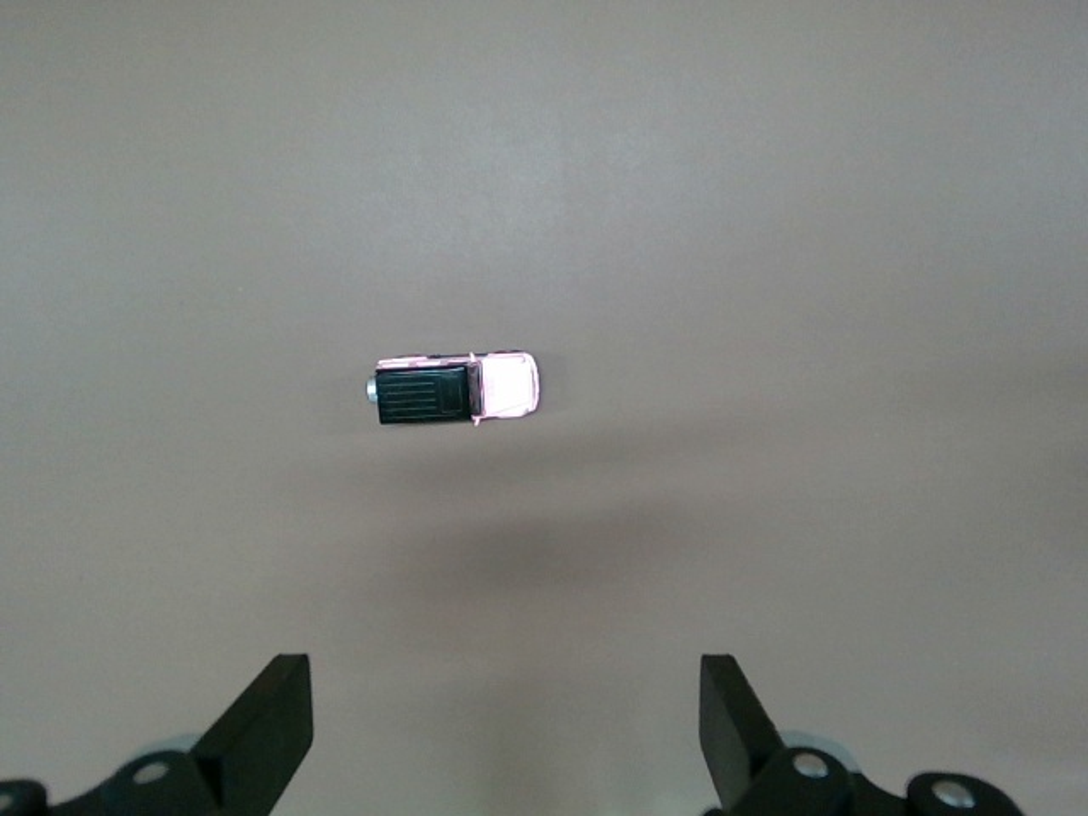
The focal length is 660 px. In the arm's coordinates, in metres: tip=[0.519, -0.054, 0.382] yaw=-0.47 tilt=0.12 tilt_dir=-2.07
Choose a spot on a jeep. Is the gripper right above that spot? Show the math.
Jeep: at (456, 390)
Going straight down, the gripper lands at: (538, 393)
Gap right in the image ≈ -0.060 m
Gap up in the image ≈ 0.011 m
Image right, in the arm's axes = (cos(yaw), sin(yaw)) = (cos(-0.47), sin(-0.47)) = (0.892, -0.453)
Image up, in the arm's axes = (-sin(yaw), cos(yaw)) = (0.453, 0.892)
Move = gap right * image right + gap up * image up = -0.060 * (0.892, -0.453) + 0.011 * (0.453, 0.892) = (-0.049, 0.037) m
Goal = tip + move = (0.519, -0.054) + (-0.049, 0.037) = (0.470, -0.017) m
Distance to move = sqrt((-0.049)^2 + 0.037^2) = 0.061 m
Lined up (within 0.02 m)? 0.061 >= 0.02, so no
